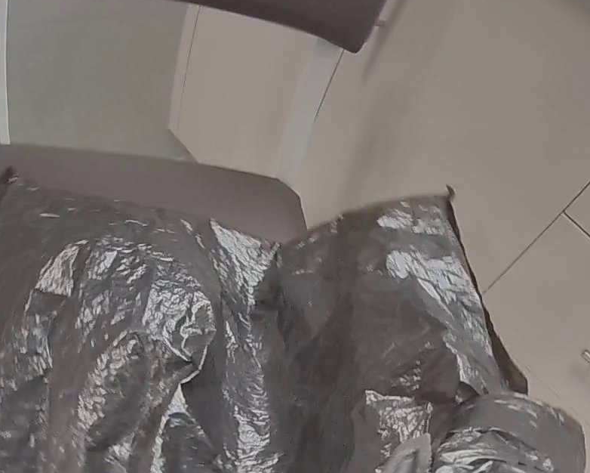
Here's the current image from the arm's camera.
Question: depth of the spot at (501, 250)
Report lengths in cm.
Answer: It's 45.7 cm away.

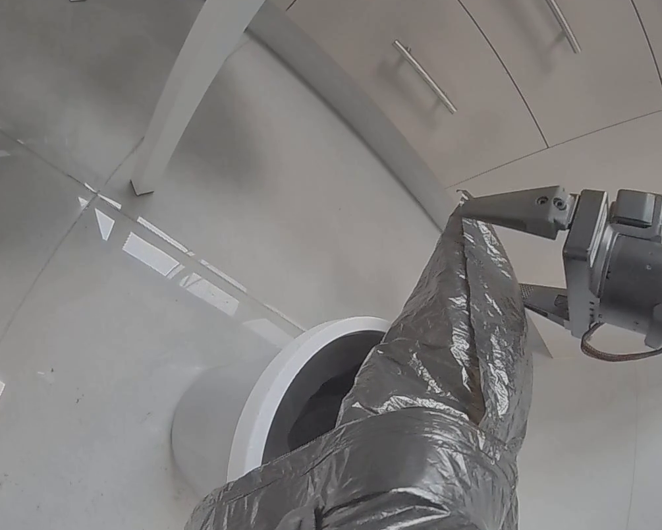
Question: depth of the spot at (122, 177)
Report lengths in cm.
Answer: It's 39.3 cm away.

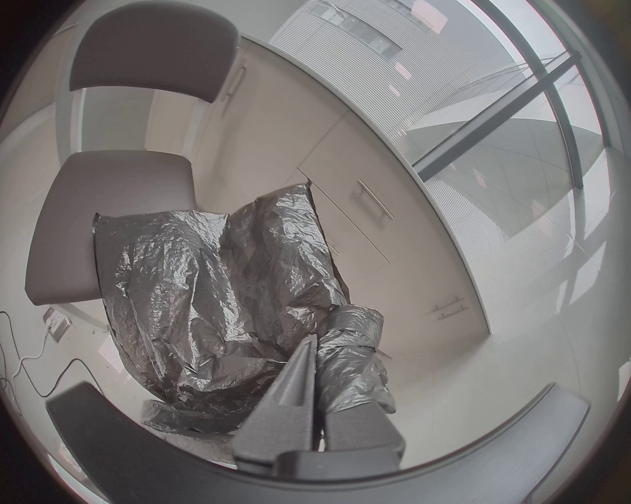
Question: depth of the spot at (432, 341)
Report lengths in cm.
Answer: It's 79.1 cm away.

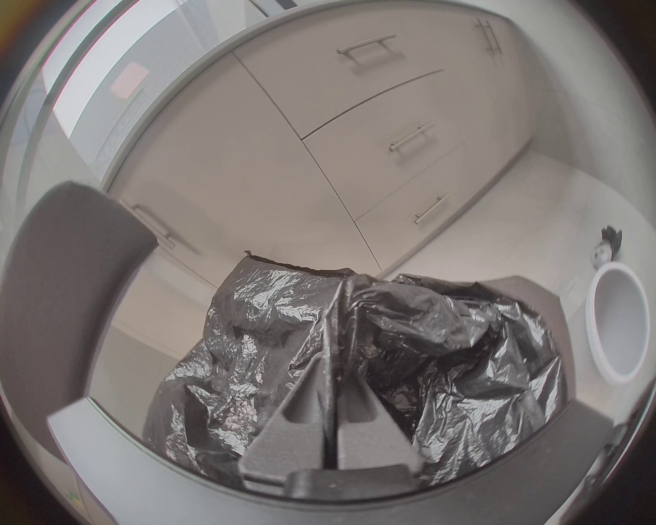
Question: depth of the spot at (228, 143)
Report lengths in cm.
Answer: It's 25.0 cm away.

